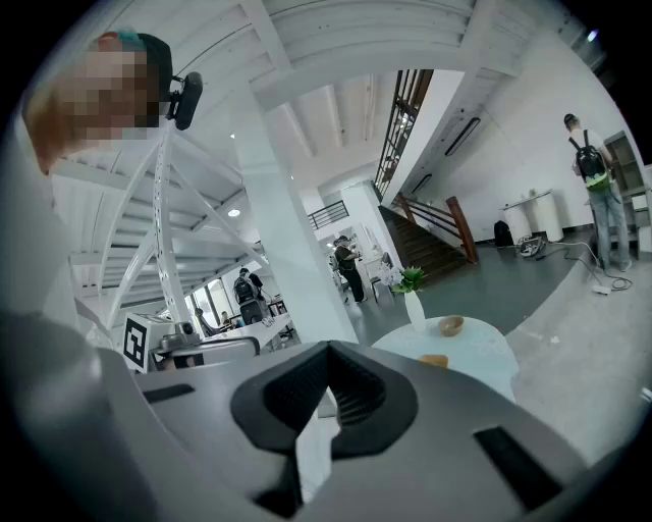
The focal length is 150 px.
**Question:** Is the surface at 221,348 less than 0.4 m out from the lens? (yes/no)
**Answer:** Yes

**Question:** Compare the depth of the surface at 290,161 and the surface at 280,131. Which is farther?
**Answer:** surface at 290,161

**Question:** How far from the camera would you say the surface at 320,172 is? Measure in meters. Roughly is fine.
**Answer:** 6.3

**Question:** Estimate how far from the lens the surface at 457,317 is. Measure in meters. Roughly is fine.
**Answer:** 0.5

